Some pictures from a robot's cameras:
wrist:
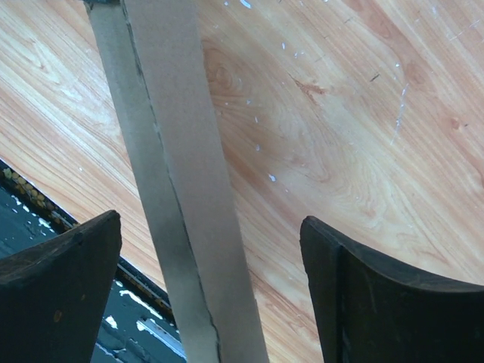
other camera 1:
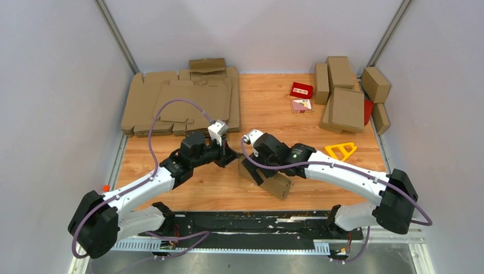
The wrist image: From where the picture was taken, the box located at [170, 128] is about 111 mm away.
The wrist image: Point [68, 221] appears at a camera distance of 260 mm.
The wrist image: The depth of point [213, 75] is 233 mm.
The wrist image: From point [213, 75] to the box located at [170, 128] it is 134 mm.
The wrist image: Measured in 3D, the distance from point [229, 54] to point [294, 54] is 46 mm.
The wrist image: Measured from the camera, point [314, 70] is 234 mm away.
